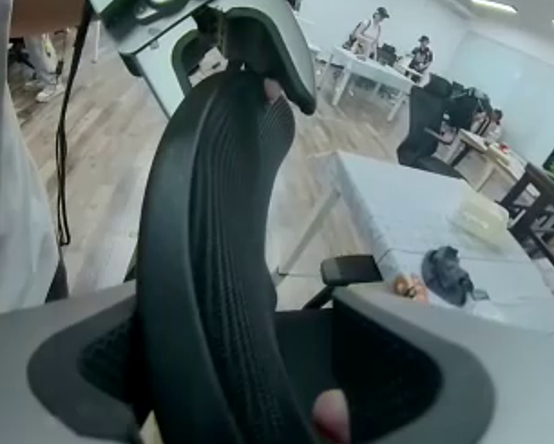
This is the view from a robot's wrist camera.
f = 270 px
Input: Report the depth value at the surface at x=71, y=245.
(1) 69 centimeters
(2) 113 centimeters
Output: (2) 113 centimeters
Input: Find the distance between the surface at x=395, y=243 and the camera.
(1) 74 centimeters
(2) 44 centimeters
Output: (1) 74 centimeters
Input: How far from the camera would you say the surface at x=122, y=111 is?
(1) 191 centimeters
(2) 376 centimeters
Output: (1) 191 centimeters
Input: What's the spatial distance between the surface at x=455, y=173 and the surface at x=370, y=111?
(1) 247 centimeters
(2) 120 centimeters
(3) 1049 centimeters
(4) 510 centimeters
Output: (1) 247 centimeters
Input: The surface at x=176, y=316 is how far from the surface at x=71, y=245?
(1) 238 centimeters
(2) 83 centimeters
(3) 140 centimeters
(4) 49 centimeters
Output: (3) 140 centimeters
